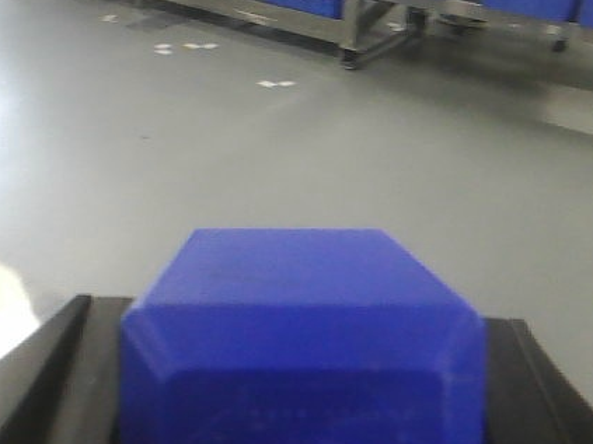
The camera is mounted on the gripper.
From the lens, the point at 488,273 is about 72.7 in away.
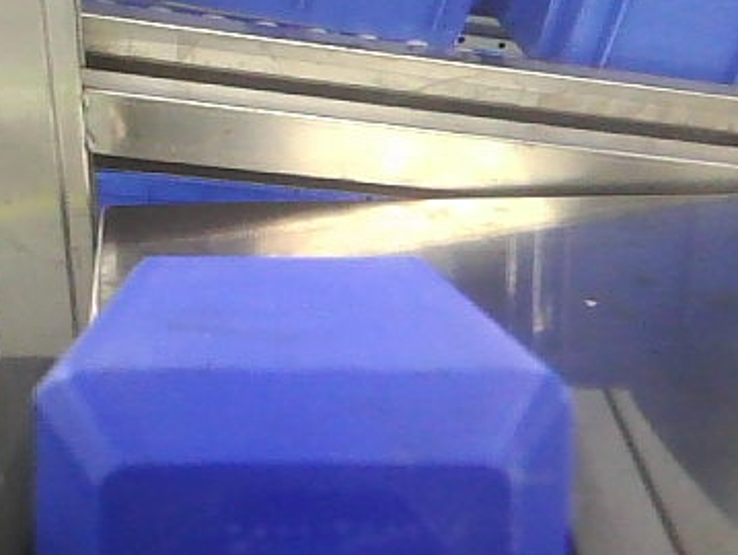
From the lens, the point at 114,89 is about 21.7 in away.
